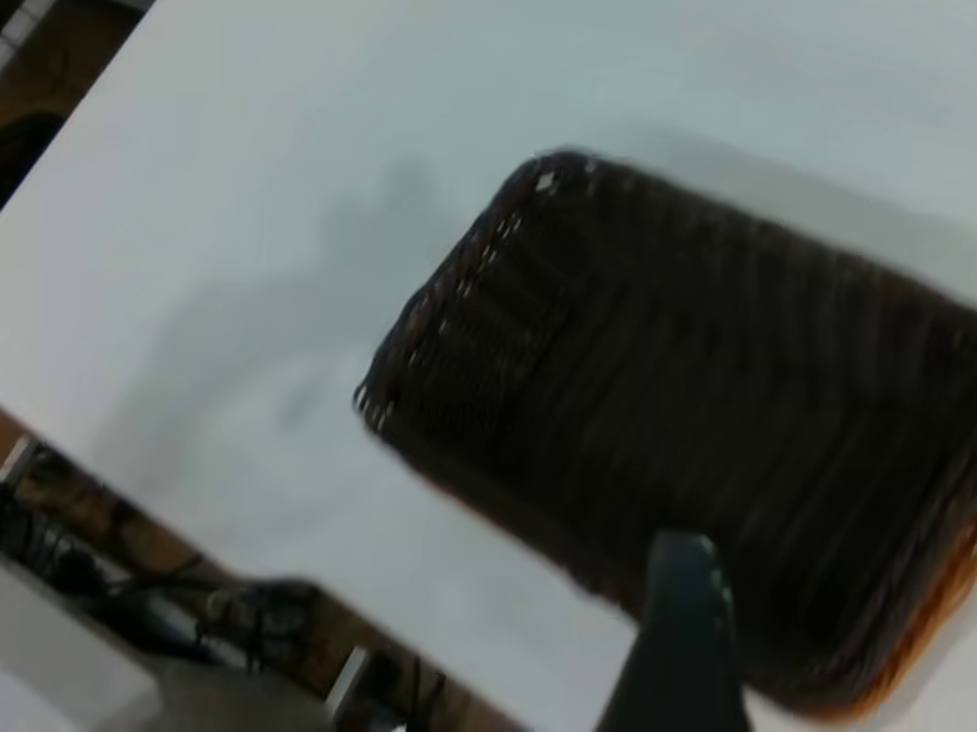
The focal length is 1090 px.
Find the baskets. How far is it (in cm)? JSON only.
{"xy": [708, 407], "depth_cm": 64.0}
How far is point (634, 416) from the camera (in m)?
0.654
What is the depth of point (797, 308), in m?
0.582
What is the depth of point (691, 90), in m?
0.774
